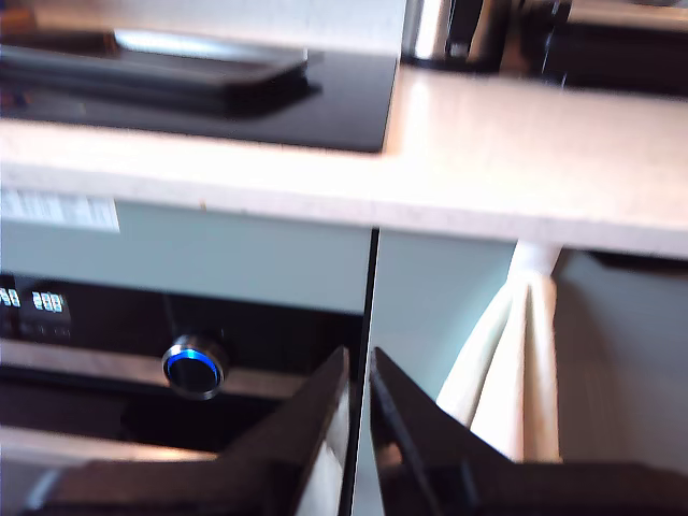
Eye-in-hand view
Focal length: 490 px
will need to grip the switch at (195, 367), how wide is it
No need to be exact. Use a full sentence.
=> For the switch at (195, 367), the width is 0.05 metres.
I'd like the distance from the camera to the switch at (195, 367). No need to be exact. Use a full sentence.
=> Looking through the camera, the switch at (195, 367) is about 0.40 metres away.
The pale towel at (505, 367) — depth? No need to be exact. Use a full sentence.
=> Relative to the camera, the pale towel at (505, 367) sits at a depth of 0.33 metres.
